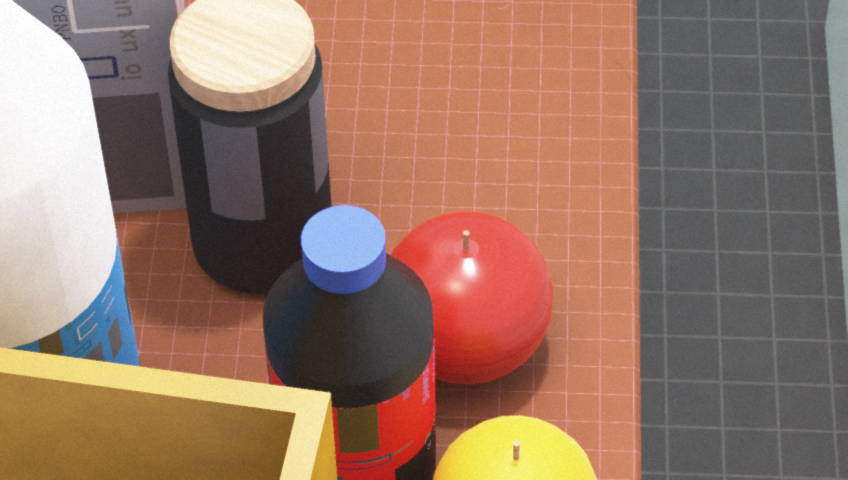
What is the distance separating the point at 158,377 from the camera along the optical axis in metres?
0.756

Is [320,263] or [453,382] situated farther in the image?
[453,382]

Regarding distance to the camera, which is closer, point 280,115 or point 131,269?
point 280,115

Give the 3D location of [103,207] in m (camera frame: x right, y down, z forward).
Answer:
(-0.110, -0.011, 0.841)

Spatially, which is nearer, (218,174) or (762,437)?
(218,174)

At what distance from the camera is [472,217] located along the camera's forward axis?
39.20 inches

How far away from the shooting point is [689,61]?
1.974 m

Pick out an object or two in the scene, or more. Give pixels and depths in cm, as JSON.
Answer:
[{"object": "jar", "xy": [249, 135], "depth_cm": 96.1}]

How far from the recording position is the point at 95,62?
99.9 cm

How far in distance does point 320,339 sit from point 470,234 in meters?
0.119

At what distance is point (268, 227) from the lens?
3.306 ft

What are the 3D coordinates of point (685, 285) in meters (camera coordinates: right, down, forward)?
(0.196, 0.034, 1.836)

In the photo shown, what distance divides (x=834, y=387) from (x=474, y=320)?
856 mm

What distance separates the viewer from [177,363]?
1.028 m

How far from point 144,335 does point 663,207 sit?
2.953ft

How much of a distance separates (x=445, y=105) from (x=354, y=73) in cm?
4.6

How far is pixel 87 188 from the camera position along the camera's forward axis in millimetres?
819

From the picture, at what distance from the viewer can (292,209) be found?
1.005 metres
